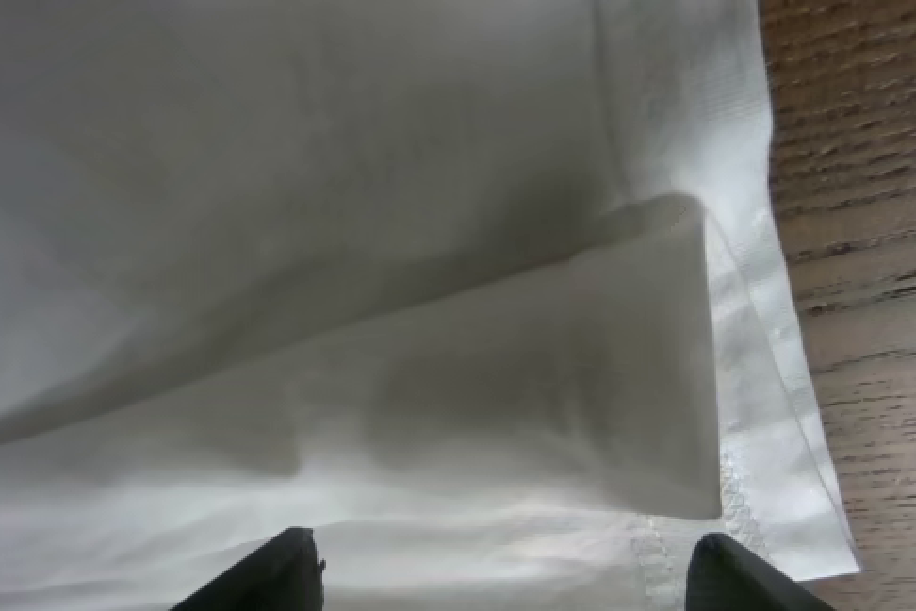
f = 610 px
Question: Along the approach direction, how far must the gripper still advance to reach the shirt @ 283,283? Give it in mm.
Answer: 40 millimetres

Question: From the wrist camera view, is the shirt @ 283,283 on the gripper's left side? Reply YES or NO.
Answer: YES

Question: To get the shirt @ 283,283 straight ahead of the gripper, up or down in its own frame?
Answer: up

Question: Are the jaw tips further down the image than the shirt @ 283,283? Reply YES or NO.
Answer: YES

